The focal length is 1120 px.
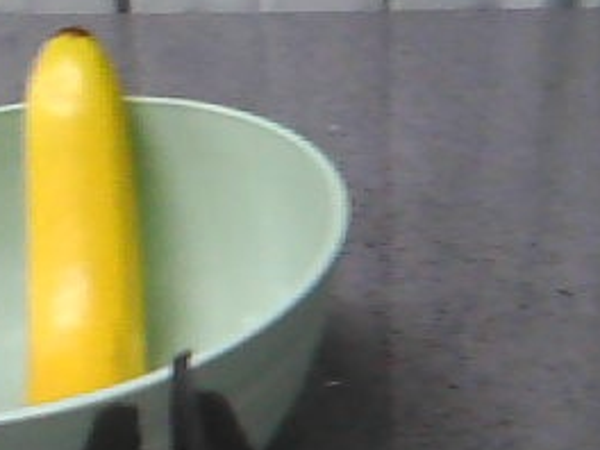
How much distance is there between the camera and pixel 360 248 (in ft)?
1.684

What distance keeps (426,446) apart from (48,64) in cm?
18.9

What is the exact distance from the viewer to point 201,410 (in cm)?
11.1

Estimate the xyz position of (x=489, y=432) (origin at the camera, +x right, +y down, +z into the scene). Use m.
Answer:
(0.064, 0.071, 0.402)

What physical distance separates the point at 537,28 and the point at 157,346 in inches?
17.08

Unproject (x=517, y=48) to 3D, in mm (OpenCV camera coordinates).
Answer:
(133, -110, 721)

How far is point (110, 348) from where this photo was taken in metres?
0.365

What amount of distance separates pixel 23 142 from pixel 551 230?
0.240 m

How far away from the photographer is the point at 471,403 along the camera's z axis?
16.36 inches

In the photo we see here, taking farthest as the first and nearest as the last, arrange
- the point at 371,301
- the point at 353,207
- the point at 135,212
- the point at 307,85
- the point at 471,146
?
the point at 307,85, the point at 471,146, the point at 353,207, the point at 371,301, the point at 135,212

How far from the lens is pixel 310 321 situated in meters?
0.312

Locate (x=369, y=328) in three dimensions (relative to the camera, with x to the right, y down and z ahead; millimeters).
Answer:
(27, 41, 459)

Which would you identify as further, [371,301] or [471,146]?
[471,146]

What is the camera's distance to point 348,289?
1.591ft

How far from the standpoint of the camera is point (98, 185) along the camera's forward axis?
38.6 centimetres

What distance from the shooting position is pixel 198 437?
0.103 meters

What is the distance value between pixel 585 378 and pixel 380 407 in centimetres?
7.5

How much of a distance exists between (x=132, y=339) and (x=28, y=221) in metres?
0.082

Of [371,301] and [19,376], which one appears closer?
[19,376]

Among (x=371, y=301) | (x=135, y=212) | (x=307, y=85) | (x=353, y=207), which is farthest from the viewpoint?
(x=307, y=85)

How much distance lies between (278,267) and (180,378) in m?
0.241

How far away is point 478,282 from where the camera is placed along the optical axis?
485 millimetres
